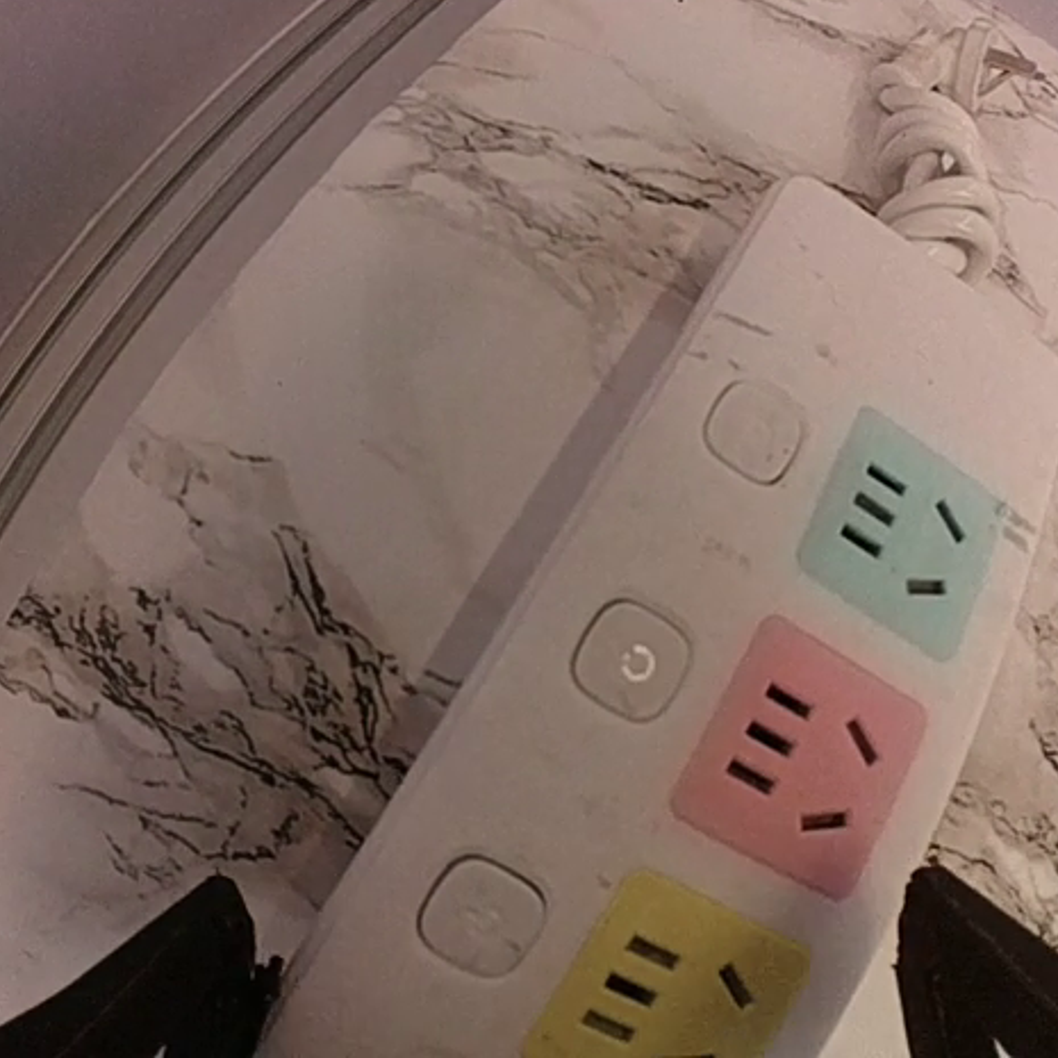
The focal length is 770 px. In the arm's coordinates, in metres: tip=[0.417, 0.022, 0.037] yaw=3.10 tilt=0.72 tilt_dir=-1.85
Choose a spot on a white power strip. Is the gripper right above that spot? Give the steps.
White power strip: at (649, 847)
Going straight down, the gripper lands at: (573, 923)
Error right in the image ≈ 0.011 m
Error up in the image ≈ 0.010 m
Image right, in the arm's axes = (cos(yaw), sin(yaw)) = (cos(3.10), sin(3.10)) = (-0.999, 0.042)
Image up, in the arm's axes = (-sin(yaw), cos(yaw)) = (-0.042, -0.999)
Move = error right × image right + error up × image up = 0.011 × (-0.999, 0.042) + 0.010 × (-0.042, -0.999) = (-0.011, -0.010) m
Goal = tip + move = (0.417, 0.022) + (-0.011, -0.010) = (0.406, 0.012) m
Length of the move = √((-0.011)² + (-0.010)²) = 0.015 m
Lined up (within 0.02 m)? 0.015 < 0.02, so yes
